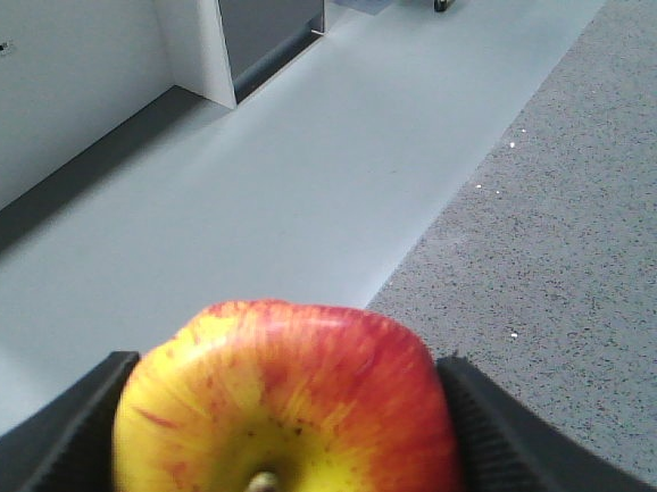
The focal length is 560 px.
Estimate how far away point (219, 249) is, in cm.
171.3
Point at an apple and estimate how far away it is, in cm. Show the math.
Position in the image: (282, 423)
Edge pixels: (115, 422), (450, 422)
Span in the image = 450 − 115 = 335 px
Real span ≈ 5.8 cm
Distance = focal length × real span ÷ span in the image = 560 × 5.8 ÷ 335 = 9.7 cm
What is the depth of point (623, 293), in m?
0.539
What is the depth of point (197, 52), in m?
2.061
